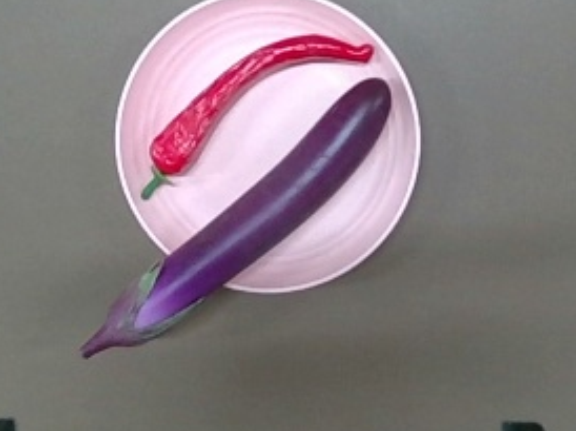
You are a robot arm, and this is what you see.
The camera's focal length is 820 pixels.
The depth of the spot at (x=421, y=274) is 55.8 centimeters.
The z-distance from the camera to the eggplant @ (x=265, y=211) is 49.1 centimeters.
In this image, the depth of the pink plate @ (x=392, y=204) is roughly 52.9 centimeters.
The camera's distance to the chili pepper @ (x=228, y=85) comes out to 51.7 centimeters.
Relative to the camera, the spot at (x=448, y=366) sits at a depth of 56.7 centimeters.
